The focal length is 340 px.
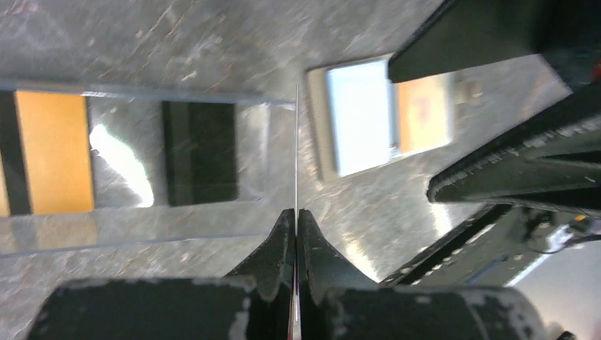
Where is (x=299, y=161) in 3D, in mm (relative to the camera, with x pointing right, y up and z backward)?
(-1, 7, -306)

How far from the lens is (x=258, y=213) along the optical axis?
305 mm

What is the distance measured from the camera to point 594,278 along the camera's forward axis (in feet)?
1.86

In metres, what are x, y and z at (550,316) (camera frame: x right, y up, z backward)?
(0.411, -0.241, -0.548)

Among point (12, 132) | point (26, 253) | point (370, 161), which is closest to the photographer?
point (12, 132)

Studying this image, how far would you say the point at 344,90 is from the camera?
0.30 meters

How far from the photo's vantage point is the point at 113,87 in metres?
0.24

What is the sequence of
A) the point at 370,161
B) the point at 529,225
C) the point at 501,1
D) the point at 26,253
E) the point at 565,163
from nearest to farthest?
the point at 565,163 → the point at 501,1 → the point at 26,253 → the point at 370,161 → the point at 529,225

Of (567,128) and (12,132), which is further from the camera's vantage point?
(12,132)

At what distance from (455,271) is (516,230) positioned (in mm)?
105

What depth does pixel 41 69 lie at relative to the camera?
0.718 feet

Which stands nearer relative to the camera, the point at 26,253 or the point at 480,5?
the point at 480,5

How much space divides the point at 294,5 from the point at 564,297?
62.1cm

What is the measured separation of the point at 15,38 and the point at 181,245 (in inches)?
7.08

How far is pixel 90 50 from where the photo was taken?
0.741ft

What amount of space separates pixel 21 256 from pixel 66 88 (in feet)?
0.42

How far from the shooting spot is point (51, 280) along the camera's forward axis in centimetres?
25.6

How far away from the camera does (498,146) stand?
114mm

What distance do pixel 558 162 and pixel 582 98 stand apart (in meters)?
0.02

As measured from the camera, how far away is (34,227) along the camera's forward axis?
24.2 cm

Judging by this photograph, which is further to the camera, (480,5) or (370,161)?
(370,161)

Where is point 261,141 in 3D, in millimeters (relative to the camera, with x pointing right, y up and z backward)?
(-33, 24, -287)

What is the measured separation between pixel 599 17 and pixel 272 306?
0.18m
